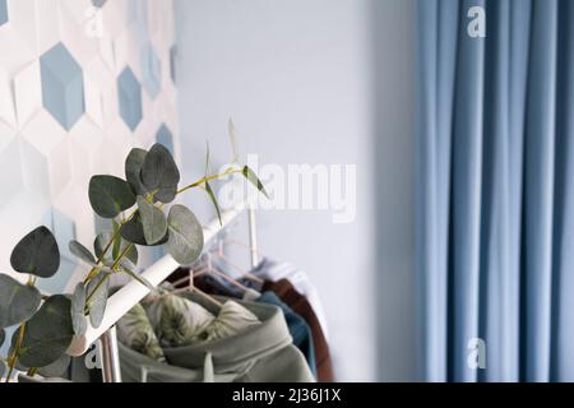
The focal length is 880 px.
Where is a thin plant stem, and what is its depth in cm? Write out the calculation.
Pixel: (15, 352)
Opposite edges: (7, 381), (24, 321)
Span in pixels = √((24 - 7)² + (381 - 321)²) = 62 px
Real span ≈ 6.7 cm
Distance = focal length × real span / span in pixels = 880 × 6.7 / 62 = 95.1 cm
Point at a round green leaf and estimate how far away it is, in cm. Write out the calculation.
Pixel: (46, 333)
Opposite edges: (28, 366), (66, 297)
Span in pixels = √((66 - 28)² + (366 - 297)²) = 79 px
Real span ≈ 8.4 cm
Distance = focal length × real span / span in pixels = 880 × 8.4 / 79 = 93.6 cm
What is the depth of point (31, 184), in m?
1.309
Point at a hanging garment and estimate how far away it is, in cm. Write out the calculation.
Pixel: (226, 355)
Opposite edges: (121, 367), (295, 347)
Span in pixels = √((295 - 121)² + (367 - 347)²) = 175 px
Real span ≈ 28.5 cm
Distance = focal length × real span / span in pixels = 880 × 28.5 / 175 = 143.3 cm
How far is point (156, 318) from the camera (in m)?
1.511
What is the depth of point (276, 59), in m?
1.771
